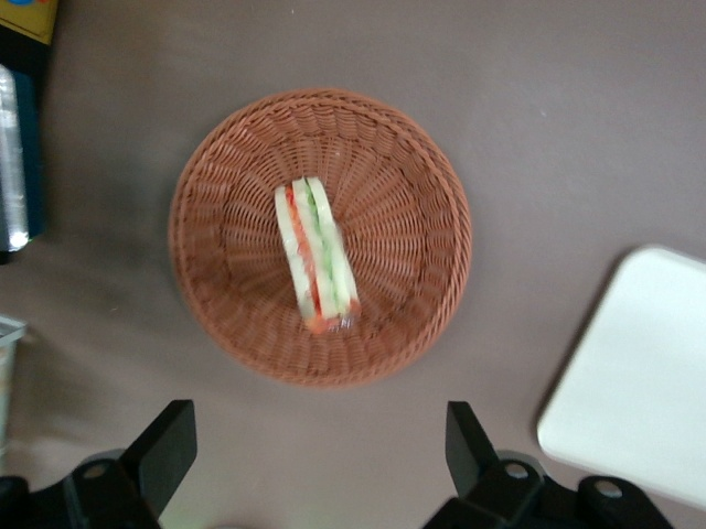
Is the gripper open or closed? The gripper is open, with its two fingers spread wide apart.
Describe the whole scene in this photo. A round brown wicker basket holding a wrapped sandwich sits on a plain grey surface. A white, round-cornered object is on the right, and parts of other items show along the left edge. Two black gripper fingers reach in from the bottom.
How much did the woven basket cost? The photo can't tell us what the basket cost.
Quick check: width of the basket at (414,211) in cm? about 29.2 centimetres
